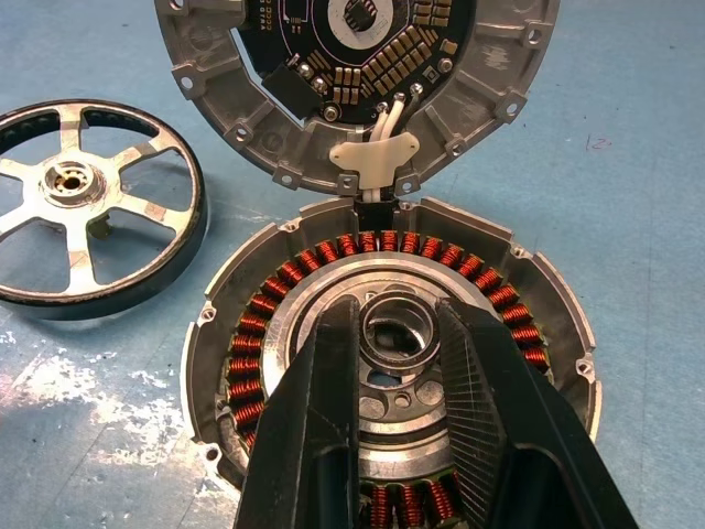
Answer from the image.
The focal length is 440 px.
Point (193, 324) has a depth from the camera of 11 centimeters.
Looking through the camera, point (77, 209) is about 14 centimeters away.
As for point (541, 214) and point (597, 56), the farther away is point (597, 56).
